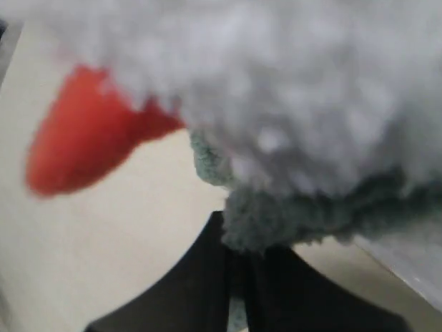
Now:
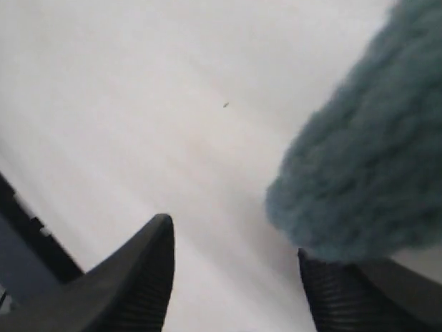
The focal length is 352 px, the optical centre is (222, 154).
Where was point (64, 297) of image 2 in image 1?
on the gripper
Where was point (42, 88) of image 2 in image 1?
[75, 280]
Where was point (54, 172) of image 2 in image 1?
out of view
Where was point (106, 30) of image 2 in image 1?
[139, 237]
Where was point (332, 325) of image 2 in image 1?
on the gripper
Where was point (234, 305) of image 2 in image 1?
out of view
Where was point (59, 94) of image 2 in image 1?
[90, 286]
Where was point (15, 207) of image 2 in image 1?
out of view
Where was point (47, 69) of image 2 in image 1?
[83, 263]
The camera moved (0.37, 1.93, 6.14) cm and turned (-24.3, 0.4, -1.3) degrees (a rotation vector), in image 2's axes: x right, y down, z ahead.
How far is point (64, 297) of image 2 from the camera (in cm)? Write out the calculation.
Match in image 1: it moves with the camera, so can't triangulate
Estimated depth: about 6.9 cm
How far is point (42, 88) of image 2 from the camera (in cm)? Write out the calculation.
Match in image 1: (75, 280)
Lens distortion: small
Corrected for the turn = (75, 280) rotated by (24.3, -0.4, 1.3) degrees = (79, 123)
Disparity in x = 79 - 42 = 37 px
Pixels from centre = 79 - 222 = -143 px
Depth = (focal length * move right - pixels from centre * move ahead) / disparity = (352 * 0.37 - (-143) * 6.14) / 37 = (130.24 - (-878.02)) / 37 = 1008.26 / 37 = 27.3 cm
